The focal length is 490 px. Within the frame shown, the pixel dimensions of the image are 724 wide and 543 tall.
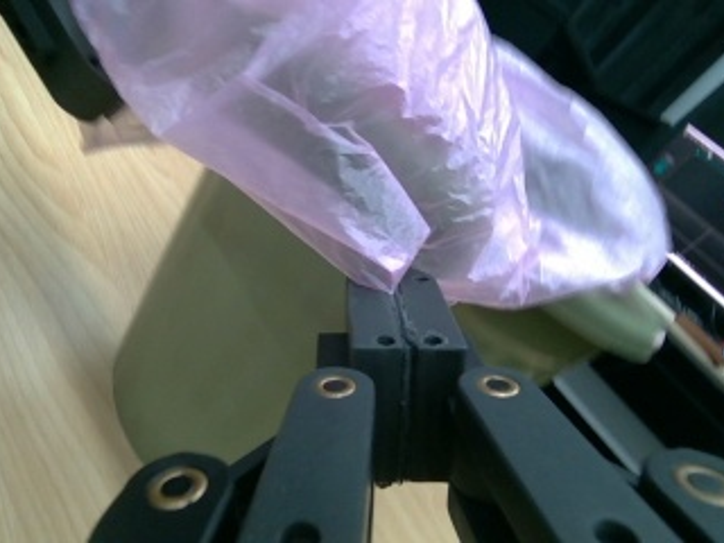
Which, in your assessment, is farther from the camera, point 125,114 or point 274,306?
point 274,306

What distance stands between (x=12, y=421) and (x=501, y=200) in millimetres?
219

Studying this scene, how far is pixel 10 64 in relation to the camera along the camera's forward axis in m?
0.389

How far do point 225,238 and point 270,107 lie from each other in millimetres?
101

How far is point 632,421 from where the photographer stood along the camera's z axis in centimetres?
178.5

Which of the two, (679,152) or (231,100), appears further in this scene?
(679,152)

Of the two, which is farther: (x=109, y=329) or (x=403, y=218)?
(x=109, y=329)

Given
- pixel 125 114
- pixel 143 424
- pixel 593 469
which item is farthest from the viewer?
pixel 143 424

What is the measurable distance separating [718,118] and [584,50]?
533mm

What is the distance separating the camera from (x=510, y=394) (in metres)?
0.070

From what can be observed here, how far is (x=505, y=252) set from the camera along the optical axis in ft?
0.411

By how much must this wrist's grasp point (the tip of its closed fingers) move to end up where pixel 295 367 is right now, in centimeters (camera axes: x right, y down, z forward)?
(-3.0, 2.8, 6.4)

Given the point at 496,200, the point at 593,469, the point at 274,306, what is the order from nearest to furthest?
1. the point at 593,469
2. the point at 496,200
3. the point at 274,306

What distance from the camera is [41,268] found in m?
0.271

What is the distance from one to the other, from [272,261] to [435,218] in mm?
77

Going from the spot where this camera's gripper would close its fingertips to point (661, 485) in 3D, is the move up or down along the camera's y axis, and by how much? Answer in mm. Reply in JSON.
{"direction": "down", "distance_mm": 17}

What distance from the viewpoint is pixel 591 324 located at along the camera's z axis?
0.471 ft

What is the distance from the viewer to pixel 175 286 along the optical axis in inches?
8.17

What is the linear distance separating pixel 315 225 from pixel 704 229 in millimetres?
1925

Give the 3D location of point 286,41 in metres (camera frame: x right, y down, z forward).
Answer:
(-0.014, -0.042, 0.090)

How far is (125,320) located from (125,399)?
0.202ft

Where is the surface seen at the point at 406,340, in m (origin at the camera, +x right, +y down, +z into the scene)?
(0.007, 0.012, 0.084)

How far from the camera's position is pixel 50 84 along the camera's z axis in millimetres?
150

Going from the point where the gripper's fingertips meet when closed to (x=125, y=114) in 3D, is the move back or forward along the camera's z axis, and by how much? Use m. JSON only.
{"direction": "forward", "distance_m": 0.038}

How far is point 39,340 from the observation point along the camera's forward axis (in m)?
0.240

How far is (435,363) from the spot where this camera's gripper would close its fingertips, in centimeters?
3.4

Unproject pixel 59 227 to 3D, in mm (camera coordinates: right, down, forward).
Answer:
(-189, -28, 301)
